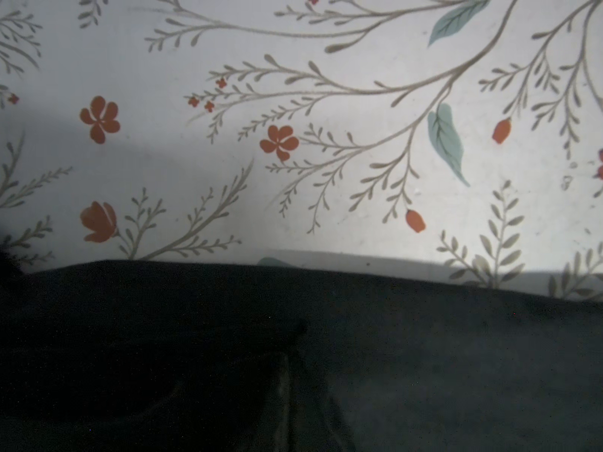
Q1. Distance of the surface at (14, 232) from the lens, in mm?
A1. 99 millimetres

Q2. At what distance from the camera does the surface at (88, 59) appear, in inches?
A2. 3.9 inches

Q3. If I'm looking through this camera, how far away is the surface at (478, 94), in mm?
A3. 109 millimetres

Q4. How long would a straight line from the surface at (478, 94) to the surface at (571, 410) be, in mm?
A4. 121 millimetres

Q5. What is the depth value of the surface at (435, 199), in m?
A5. 0.109 metres

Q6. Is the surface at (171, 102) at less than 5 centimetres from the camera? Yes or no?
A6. no

